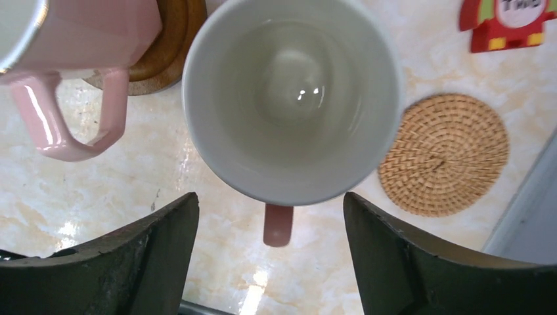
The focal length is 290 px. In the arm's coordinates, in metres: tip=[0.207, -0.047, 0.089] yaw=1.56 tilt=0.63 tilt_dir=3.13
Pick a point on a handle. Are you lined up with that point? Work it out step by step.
Handle: at (279, 214)
Going straight down, the gripper lands at: (271, 198)
Offset right in the picture: about 0.004 m
Offset up in the picture: about -0.002 m
Picture right, in the arm's axes = (cos(yaw), sin(yaw)) = (cos(1.56), sin(1.56)) = (0.011, 1.000)
Picture up, in the arm's axes = (-sin(yaw), cos(yaw)) = (-1.000, 0.011)
Move = offset right * picture right + offset up * picture up = 0.004 * (0.011, 1.000) + (-0.002) * (-1.000, 0.011) = (0.002, 0.004) m
Target = tip + move = (0.207, -0.047) + (0.002, 0.004) = (0.209, -0.043) m
Distance to move = sqrt(0.002^2 + 0.004^2) = 0.004 m
Lined up (within 0.02 m)? 0.004 < 0.02, so yes
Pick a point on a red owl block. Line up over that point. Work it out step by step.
Red owl block: at (504, 22)
Going straight down, the gripper lands at: (271, 198)
Offset right in the picture: about 0.149 m
Offset up in the picture: about 0.100 m
Picture right, in the arm's axes = (cos(yaw), sin(yaw)) = (cos(1.56), sin(1.56)) = (0.011, 1.000)
Picture up, in the arm's axes = (-sin(yaw), cos(yaw)) = (-1.000, 0.011)
Move = offset right * picture right + offset up * picture up = 0.149 * (0.011, 1.000) + 0.100 * (-1.000, 0.011) = (-0.098, 0.150) m
Target = tip + move = (0.207, -0.047) + (-0.098, 0.150) = (0.109, 0.103) m
Distance to move = sqrt((-0.098)^2 + 0.150^2) = 0.179 m
Already lined up (within 0.02 m)? 0.179 >= 0.02, so no
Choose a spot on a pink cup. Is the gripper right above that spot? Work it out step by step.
Pink cup: at (66, 39)
Going straight down, the gripper lands at: (271, 198)
Offset right in the picture: about -0.075 m
Offset up in the picture: about 0.072 m
Picture right, in the arm's axes = (cos(yaw), sin(yaw)) = (cos(1.56), sin(1.56)) = (0.011, 1.000)
Picture up, in the arm's axes = (-sin(yaw), cos(yaw)) = (-1.000, 0.011)
Move = offset right * picture right + offset up * picture up = -0.075 * (0.011, 1.000) + 0.072 * (-1.000, 0.011) = (-0.073, -0.074) m
Target = tip + move = (0.207, -0.047) + (-0.073, -0.074) = (0.134, -0.121) m
Distance to move = sqrt((-0.073)^2 + (-0.074)^2) = 0.104 m
Lined up (within 0.02 m)? 0.104 >= 0.02, so no
